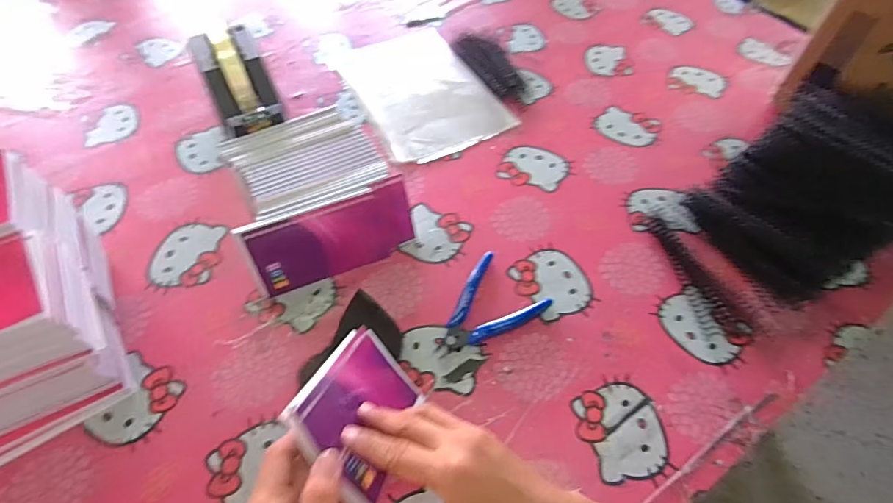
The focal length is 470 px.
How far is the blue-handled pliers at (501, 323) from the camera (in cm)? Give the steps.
Opposite edges: (441, 348), (552, 299)
Actual size across the line of sight ≈ 12.0 cm
Apparent size = sqrt((552 - 441)^2 + (348 - 299)^2) = 121 px
Depth = focal length * actual size / apparent size = 470 * 12.0 / 121 = 46.6 cm
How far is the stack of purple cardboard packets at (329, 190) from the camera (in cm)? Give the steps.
Opposite edges: (233, 233), (402, 177)
Actual size across the line of sight ≈ 18.9 cm
Apparent size = sqrt((402 - 233)^2 + (233 - 177)^2) = 178 px
Depth = focal length * actual size / apparent size = 470 * 18.9 / 178 = 49.9 cm
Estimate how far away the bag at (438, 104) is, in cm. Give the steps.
Opposite edges: (391, 39), (461, 151)
Actual size across the line of sight ≈ 18.7 cm
Apparent size = sqrt((461 - 391)^2 + (151 - 39)^2) = 132 px
Depth = focal length * actual size / apparent size = 470 * 18.7 / 132 = 66.6 cm
